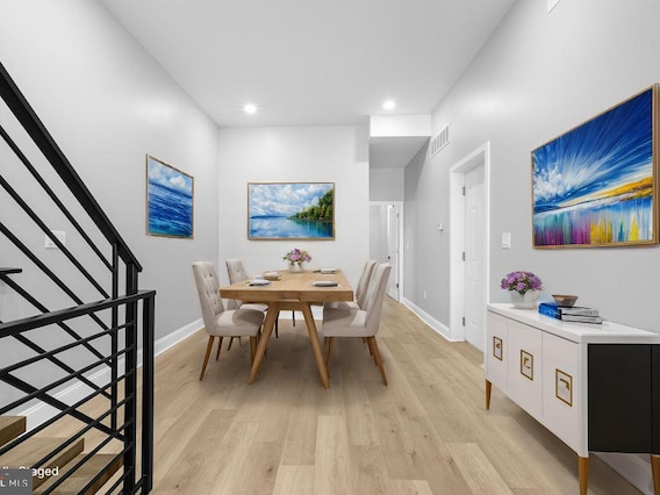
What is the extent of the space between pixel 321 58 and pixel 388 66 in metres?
0.68

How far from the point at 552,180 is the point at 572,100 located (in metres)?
0.45

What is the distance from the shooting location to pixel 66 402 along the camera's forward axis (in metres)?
2.25

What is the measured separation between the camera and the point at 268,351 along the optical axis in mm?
3441

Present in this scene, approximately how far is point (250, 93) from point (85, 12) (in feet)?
5.89

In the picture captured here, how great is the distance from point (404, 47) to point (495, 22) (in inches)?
28.6

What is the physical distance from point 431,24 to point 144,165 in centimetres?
270

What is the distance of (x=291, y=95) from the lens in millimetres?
4079

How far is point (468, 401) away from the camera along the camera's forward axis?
92.8 inches

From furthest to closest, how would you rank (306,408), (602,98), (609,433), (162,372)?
(162,372), (306,408), (602,98), (609,433)

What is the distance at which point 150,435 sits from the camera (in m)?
1.40

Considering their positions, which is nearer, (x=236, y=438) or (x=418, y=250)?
(x=236, y=438)

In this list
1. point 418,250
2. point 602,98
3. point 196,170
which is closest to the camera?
point 602,98

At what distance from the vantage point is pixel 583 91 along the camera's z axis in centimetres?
191

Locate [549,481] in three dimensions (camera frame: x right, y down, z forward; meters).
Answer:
(0.96, 1.03, 1.56)

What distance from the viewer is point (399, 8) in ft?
8.69

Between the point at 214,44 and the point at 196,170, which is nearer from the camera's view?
the point at 214,44

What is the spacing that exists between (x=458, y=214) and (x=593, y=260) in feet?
6.68

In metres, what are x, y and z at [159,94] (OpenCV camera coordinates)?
(-1.66, -1.49, 3.41)

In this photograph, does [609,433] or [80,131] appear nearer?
[609,433]

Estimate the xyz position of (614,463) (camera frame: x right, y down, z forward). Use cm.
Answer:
(132, 100, 166)

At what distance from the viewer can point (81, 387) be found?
2379mm

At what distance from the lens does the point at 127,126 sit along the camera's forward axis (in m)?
2.86
